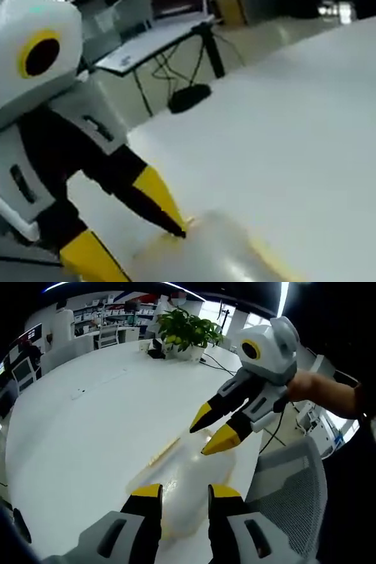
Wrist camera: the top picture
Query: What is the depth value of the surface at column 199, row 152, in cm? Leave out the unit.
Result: 42.1
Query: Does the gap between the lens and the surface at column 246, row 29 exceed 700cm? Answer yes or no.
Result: No.
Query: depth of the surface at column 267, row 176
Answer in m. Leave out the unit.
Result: 0.319
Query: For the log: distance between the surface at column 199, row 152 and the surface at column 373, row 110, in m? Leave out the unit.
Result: 0.279
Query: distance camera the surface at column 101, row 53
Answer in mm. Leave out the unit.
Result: 5309
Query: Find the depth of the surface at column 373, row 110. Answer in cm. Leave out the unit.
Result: 34.2
